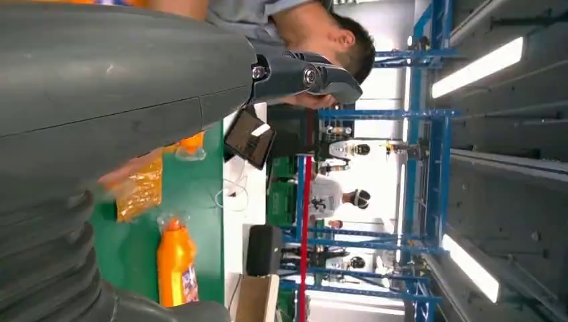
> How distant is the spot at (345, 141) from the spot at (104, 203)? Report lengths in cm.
328.0 cm
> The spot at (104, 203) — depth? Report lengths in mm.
430 mm
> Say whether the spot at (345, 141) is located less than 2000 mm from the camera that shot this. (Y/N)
N
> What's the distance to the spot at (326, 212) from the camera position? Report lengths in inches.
104.4 in
